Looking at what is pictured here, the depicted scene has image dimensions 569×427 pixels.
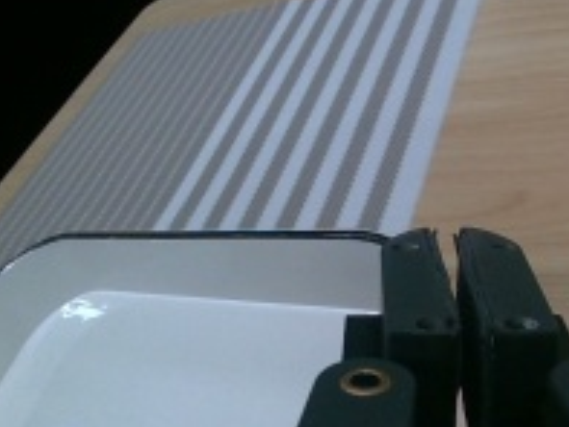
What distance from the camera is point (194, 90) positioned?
0.439 m

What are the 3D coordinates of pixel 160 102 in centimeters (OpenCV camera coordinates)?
(-8.1, -7.4, 44.9)

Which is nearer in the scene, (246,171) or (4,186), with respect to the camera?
(246,171)

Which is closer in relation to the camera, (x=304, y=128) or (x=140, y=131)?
(x=304, y=128)

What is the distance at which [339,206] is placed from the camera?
295 millimetres

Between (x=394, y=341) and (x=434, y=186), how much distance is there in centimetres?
21.0

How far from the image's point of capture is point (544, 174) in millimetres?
247

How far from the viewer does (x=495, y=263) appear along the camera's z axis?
0.288 ft

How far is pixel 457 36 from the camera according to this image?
1.122ft

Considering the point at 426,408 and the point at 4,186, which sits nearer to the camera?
the point at 426,408

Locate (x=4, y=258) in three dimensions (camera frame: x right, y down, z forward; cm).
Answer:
(-16.4, 2.8, 40.7)

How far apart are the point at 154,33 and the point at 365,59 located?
0.759 ft

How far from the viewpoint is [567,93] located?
272 millimetres

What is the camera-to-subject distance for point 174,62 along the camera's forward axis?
1.587 feet

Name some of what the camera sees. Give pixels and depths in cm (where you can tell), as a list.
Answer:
- tray (142, 376)
- mat (290, 134): 35.3 cm

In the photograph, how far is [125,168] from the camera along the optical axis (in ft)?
1.347

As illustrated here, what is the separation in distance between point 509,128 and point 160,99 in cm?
25.9

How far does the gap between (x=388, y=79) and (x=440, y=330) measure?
11.34 inches
